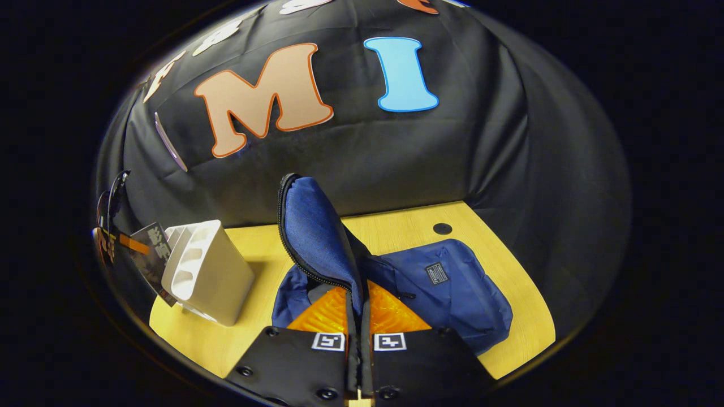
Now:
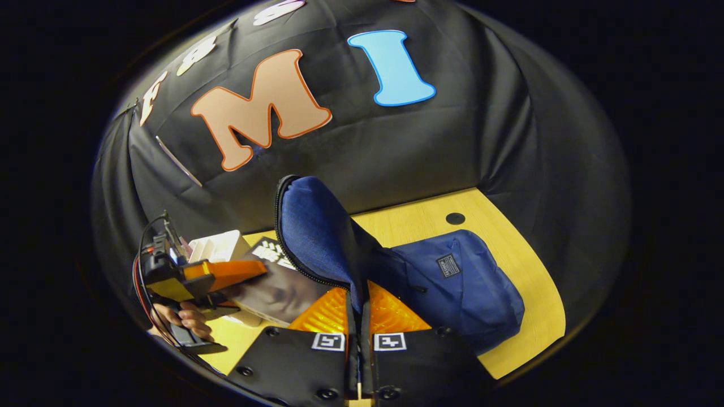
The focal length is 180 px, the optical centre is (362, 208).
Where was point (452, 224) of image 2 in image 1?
[439, 234]
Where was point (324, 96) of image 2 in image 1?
[329, 94]
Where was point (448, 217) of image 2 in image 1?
[435, 227]
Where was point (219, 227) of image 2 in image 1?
[197, 216]
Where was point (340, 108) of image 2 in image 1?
[343, 107]
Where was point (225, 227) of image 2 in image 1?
[204, 217]
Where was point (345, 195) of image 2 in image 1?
[335, 197]
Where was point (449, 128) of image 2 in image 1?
[446, 139]
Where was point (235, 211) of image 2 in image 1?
[215, 202]
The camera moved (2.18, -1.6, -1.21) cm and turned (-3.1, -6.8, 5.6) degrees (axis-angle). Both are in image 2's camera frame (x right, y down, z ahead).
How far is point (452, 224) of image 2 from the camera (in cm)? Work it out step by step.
Match in image 1: (439, 234)
Lens distortion: too large to triangulate
Depth by eye: about 41.8 cm
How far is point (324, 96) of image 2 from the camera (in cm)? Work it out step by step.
Match in image 1: (329, 94)
Lens distortion: too large to triangulate
Depth by eye: about 32.8 cm
